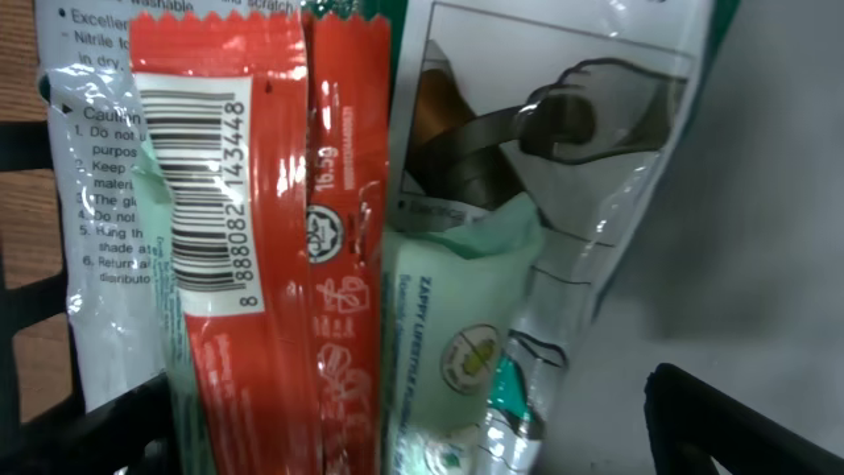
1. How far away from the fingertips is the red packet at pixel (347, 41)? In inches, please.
2.8 inches
